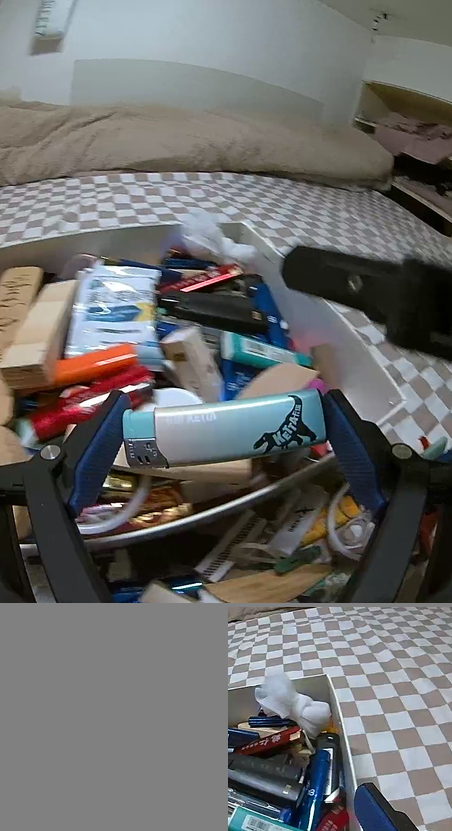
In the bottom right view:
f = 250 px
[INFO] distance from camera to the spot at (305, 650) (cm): 56
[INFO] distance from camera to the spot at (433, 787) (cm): 29
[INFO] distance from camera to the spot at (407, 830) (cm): 8
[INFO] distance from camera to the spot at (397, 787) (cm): 30
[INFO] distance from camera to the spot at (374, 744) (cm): 35
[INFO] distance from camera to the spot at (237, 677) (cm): 49
